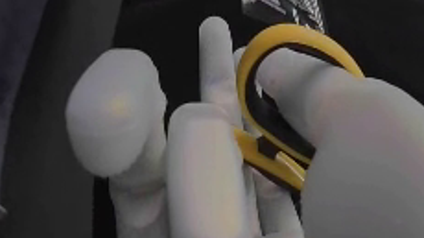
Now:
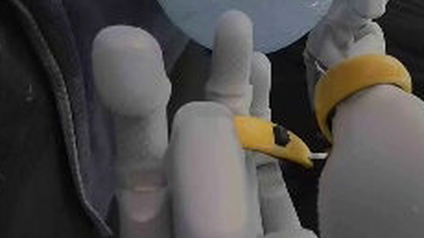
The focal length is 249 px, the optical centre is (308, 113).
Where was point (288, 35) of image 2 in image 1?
out of view
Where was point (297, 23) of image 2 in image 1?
out of view
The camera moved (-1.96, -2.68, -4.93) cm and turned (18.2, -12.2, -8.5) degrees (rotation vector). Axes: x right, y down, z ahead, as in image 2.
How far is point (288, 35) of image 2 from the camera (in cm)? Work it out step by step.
Same point in image 1: out of view, so can't triangulate
Depth ≈ 17.6 cm
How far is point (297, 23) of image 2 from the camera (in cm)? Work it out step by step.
Same point in image 1: out of view, so can't triangulate
Depth ≈ 16.8 cm
